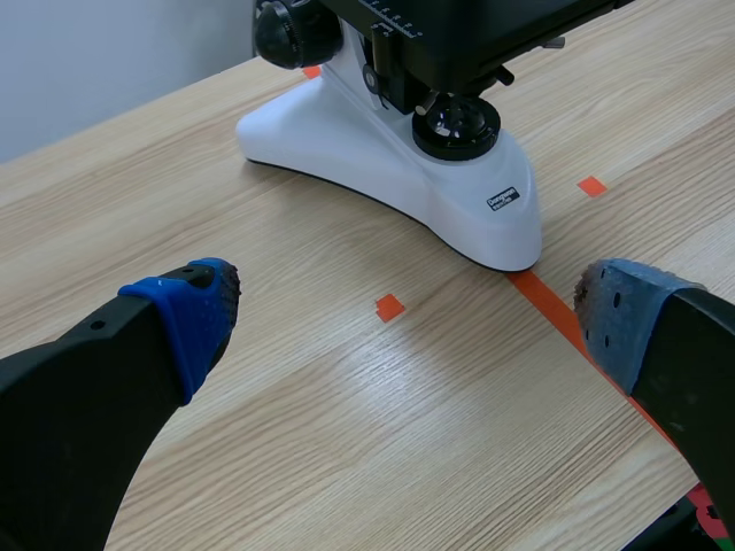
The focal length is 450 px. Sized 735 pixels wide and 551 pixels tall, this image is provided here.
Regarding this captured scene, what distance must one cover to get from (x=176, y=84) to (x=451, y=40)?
4.455 ft

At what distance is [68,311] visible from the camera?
371mm

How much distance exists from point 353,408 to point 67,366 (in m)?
0.253

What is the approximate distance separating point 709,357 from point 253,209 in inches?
15.14

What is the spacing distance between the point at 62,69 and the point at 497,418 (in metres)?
1.365

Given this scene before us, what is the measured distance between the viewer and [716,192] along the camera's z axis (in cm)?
38.0

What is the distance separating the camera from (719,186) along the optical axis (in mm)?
383

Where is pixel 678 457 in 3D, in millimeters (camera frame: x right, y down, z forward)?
(188, 107, 273)

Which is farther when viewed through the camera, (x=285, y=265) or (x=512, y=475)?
(x=285, y=265)

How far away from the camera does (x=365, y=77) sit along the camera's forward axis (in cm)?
32.9

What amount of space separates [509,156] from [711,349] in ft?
0.920

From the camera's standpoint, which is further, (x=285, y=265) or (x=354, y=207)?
(x=354, y=207)

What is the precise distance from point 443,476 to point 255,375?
0.147 metres

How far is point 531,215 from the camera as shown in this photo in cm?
32.7

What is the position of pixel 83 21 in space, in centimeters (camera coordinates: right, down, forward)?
(-72.2, -65.9, 112.0)

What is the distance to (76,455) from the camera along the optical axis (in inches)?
2.77

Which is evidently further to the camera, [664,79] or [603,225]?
[664,79]

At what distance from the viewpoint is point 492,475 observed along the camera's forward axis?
0.277 m

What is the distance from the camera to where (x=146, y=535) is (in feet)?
0.904

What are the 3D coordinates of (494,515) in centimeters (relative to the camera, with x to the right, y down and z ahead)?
(7.3, 13.8, 26.5)

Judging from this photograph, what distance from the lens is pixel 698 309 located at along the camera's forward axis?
0.077 meters

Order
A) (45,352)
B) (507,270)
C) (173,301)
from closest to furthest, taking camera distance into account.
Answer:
(45,352)
(173,301)
(507,270)

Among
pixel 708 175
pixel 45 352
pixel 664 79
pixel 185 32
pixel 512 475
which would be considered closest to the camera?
pixel 45 352
